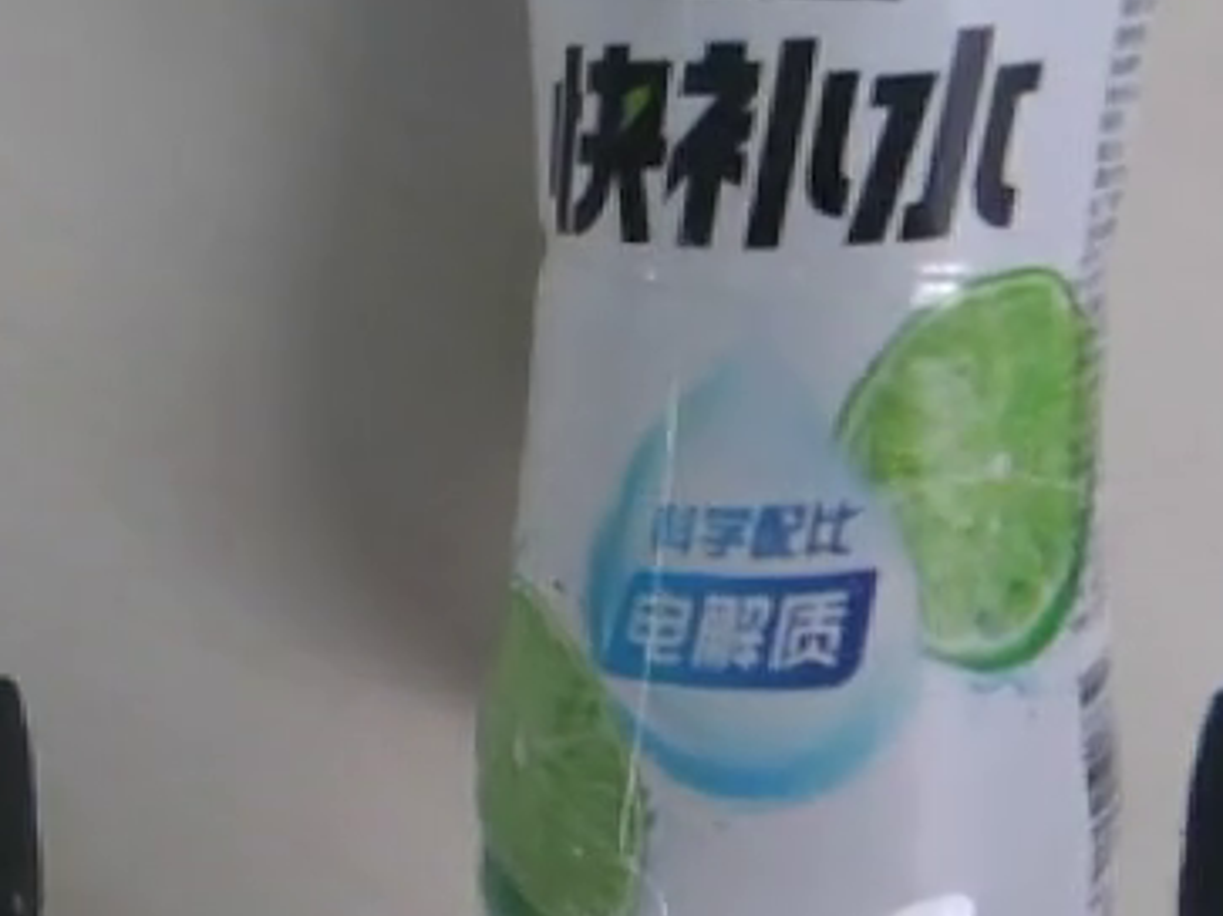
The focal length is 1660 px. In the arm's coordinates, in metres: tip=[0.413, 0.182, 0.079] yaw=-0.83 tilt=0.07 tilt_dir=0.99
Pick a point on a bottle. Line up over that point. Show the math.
Bottle: at (833, 372)
Going straight down, the gripper lands at: (604, 564)
Gap right in the picture: about 0.020 m
Gap up in the picture: about 0.020 m
Picture right, in the arm's axes = (cos(yaw), sin(yaw)) = (cos(-0.83), sin(-0.83)) = (0.675, -0.738)
Picture up, in the arm's axes = (-sin(yaw), cos(yaw)) = (0.738, 0.675)
Move = gap right * picture right + gap up * picture up = 0.020 * (0.675, -0.738) + 0.020 * (0.738, 0.675) = (0.028, -0.001) m
Goal = tip + move = (0.413, 0.182) + (0.028, -0.001) = (0.441, 0.181) m
Length of the move = sqrt(0.028^2 + (-0.001)^2) = 0.028 m
Lined up to begin with (within 0.02 m)? 0.028 >= 0.02, so no
